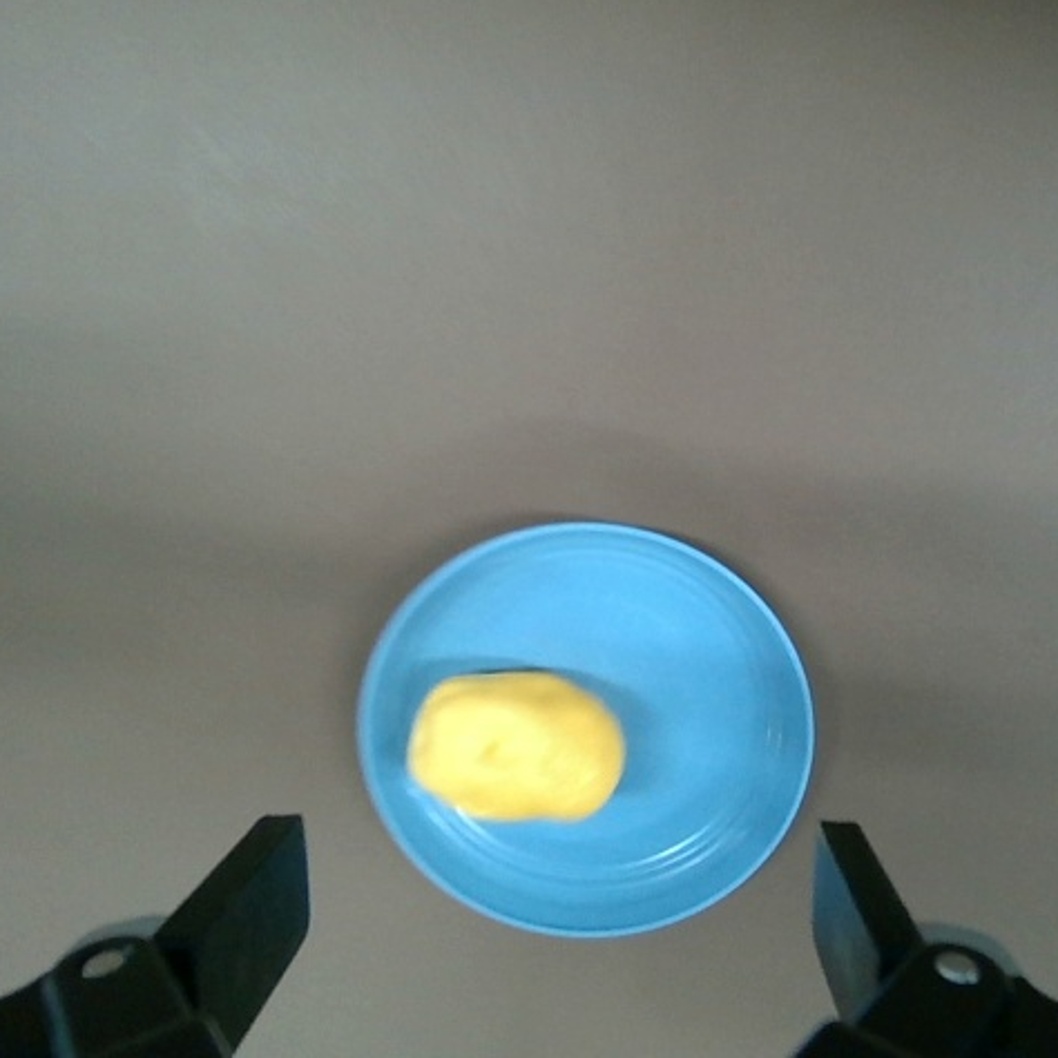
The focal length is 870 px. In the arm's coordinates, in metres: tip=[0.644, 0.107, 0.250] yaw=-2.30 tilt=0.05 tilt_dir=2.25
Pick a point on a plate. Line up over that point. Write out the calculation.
Plate: at (623, 610)
Spot straight below the gripper: (601, 574)
Gap right in the picture ≈ 0.010 m
Gap up in the picture ≈ -0.018 m
Picture right, in the arm's axes = (cos(yaw), sin(yaw)) = (cos(-2.30), sin(-2.30)) = (-0.666, -0.746)
Picture up, in the arm's axes = (-sin(yaw), cos(yaw)) = (0.746, -0.666)
Move = gap right × picture right + gap up × picture up = 0.010 × (-0.666, -0.746) + (-0.018) × (0.746, -0.666) = (-0.020, 0.005) m
Goal = tip + move = (0.644, 0.107) + (-0.020, 0.005) = (0.624, 0.112) m
Distance to move = √((-0.020)² + 0.005²) = 0.021 m
Lined up before the move (within 0.02 m)? 0.021 ≥ 0.02, so no
